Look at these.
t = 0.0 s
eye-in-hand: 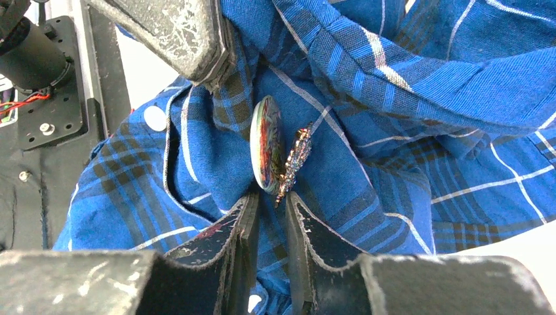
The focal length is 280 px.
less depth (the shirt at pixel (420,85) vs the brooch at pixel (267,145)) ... The shirt
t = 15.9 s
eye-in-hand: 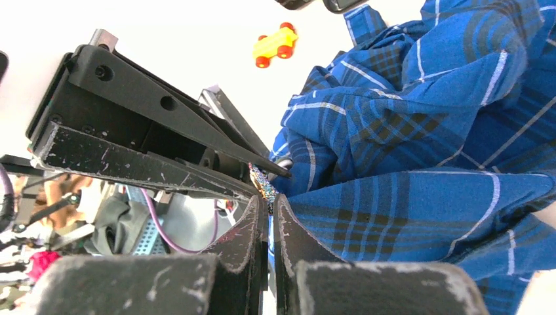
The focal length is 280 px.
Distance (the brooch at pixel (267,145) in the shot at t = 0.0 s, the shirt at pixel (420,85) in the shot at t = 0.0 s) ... 0.057 m
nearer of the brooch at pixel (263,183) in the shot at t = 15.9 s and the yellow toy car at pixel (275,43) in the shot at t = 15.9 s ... The brooch
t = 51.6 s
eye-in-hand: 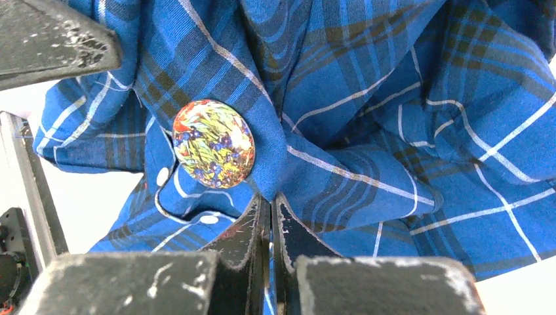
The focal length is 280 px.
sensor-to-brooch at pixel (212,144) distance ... 0.127 m
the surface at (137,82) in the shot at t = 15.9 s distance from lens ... 0.143 m
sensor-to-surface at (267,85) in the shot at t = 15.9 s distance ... 0.575 m
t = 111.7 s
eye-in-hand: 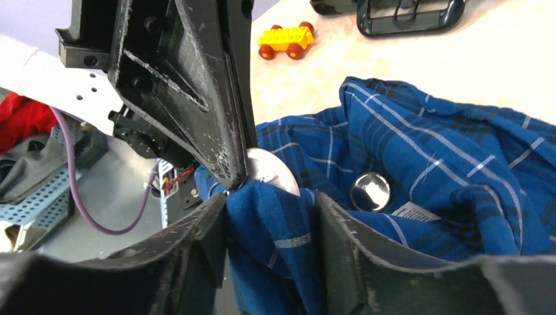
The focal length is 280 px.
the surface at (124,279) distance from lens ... 0.046 m
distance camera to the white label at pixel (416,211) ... 0.234 m
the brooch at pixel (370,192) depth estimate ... 0.292 m
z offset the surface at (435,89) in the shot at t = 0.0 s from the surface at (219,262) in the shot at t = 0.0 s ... 0.023 m
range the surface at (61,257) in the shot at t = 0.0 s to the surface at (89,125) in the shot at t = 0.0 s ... 0.336 m
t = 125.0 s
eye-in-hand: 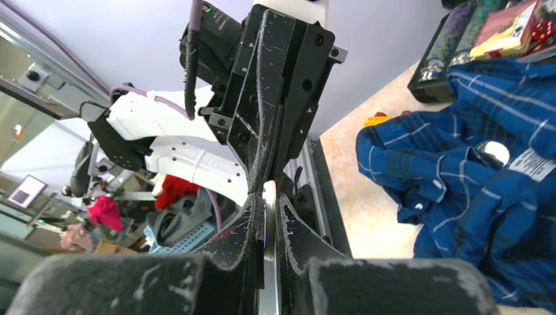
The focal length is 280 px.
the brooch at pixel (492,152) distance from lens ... 0.367 m
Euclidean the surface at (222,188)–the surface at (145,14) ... 0.426 m
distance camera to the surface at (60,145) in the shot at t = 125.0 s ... 2.952 m
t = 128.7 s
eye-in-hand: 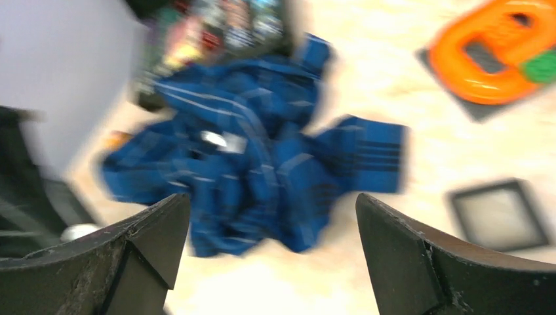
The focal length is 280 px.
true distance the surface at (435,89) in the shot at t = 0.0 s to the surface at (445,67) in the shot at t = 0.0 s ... 0.008 m
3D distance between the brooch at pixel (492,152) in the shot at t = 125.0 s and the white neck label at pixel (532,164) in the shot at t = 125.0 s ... 0.054 m
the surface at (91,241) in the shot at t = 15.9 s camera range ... 0.775 m
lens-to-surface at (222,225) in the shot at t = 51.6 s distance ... 0.213 m
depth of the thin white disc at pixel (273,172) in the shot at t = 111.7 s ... 0.124 m
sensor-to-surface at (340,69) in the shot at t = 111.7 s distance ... 0.426 m
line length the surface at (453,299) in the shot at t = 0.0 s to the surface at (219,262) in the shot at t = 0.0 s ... 0.047 m
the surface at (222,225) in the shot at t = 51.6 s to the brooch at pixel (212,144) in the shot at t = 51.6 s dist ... 0.103 m
